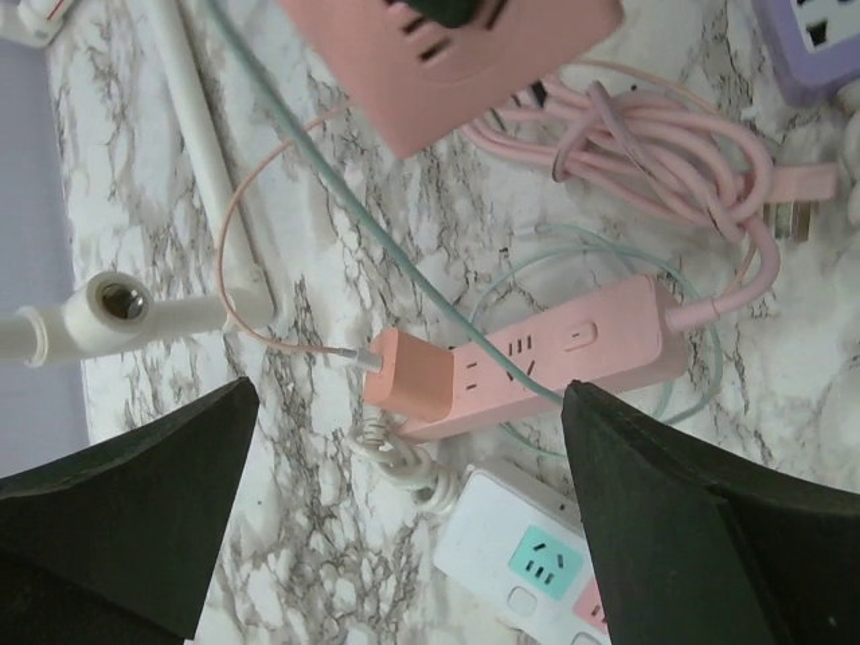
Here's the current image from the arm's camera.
**Question:** After giving the photo a quarter turn to the left, is the gripper below or above the purple power strip at pixel 810,34?
**Answer:** below

**Question:** If you crop this photo from the bottom edge upward, is the purple power strip at pixel 810,34 the last of the two to be cut away, compared with the white power strip at pixel 512,544?
**Answer:** yes

**Question:** If the purple power strip at pixel 810,34 were shoved straight toward the white power strip at pixel 512,544, which way would it slide in the camera's view, left or right?
**Answer:** left

**Question:** Using the usual image convention with the origin at the top-left corner, which has a smaller row index: the purple power strip at pixel 810,34 or the white power strip at pixel 512,544?
**Answer:** the purple power strip

